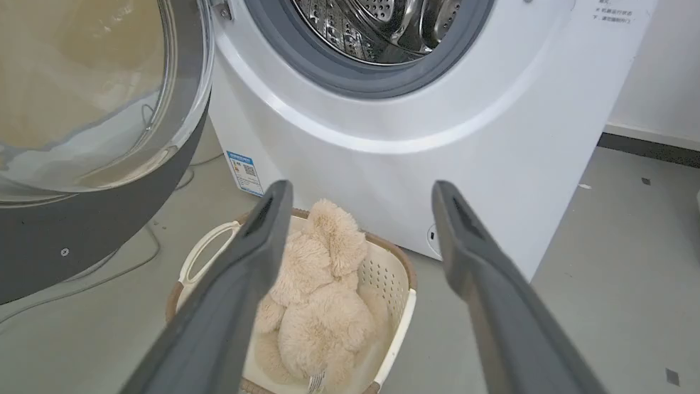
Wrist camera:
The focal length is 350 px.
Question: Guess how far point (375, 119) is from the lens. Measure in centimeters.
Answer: 49.5

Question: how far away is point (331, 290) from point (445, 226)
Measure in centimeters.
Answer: 41.5

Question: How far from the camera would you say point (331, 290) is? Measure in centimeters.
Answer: 49.0

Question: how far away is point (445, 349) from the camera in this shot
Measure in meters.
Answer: 0.540

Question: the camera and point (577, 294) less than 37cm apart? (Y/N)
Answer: N

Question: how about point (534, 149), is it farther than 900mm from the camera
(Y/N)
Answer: N

